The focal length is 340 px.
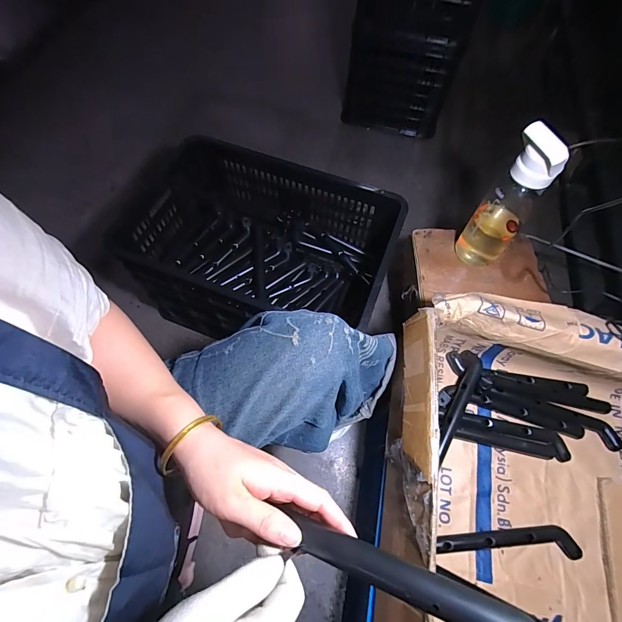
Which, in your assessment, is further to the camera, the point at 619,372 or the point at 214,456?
the point at 619,372

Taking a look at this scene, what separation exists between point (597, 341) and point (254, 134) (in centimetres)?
130.5

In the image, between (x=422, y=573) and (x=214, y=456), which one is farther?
(x=214, y=456)

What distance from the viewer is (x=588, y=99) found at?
1084mm

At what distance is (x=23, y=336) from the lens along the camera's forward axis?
0.655 ft

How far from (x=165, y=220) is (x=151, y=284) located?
17.6cm

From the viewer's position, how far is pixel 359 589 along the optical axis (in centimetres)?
68.0

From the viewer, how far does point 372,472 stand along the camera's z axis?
0.758 meters

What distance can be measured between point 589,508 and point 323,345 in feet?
1.728

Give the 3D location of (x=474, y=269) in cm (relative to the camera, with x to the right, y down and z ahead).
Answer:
(35.0, -8.9, 73.3)

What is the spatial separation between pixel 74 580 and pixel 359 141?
4.583 feet

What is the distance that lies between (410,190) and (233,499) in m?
1.139

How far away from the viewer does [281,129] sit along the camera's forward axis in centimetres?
131.9

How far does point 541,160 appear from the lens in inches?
20.76

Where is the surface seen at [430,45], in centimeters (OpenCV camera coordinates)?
(35.2, -78.0, 101.1)

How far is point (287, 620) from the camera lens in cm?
23.2

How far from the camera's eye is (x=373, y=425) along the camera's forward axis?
783mm

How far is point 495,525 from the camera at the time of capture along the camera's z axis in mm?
538

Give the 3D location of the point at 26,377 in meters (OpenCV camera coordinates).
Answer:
(-0.167, 0.039, 0.202)

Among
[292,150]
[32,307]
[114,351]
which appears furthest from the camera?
[292,150]

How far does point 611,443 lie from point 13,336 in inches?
31.75

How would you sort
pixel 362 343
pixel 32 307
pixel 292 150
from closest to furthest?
pixel 32 307 → pixel 362 343 → pixel 292 150

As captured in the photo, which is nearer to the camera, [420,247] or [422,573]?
[422,573]
